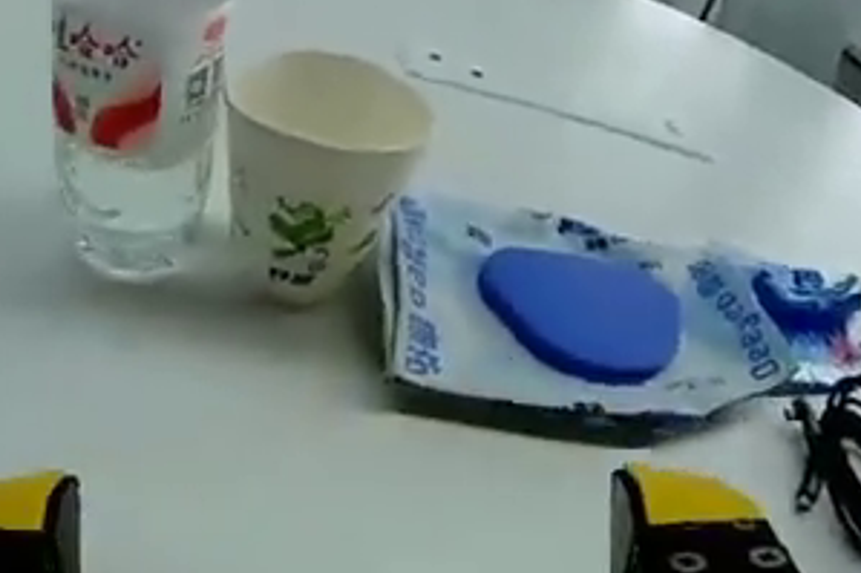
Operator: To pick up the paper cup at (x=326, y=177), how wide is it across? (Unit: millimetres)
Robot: My estimate is 57 millimetres.
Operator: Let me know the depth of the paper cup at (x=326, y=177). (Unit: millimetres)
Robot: Approximately 190 millimetres.
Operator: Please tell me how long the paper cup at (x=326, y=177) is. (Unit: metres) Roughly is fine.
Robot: I'd put the paper cup at (x=326, y=177) at 0.08 metres.
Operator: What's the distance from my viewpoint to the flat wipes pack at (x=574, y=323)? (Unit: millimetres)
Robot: The flat wipes pack at (x=574, y=323) sits about 244 millimetres away.
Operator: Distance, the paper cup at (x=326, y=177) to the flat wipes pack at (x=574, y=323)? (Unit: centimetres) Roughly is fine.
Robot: That's roughly 13 centimetres.
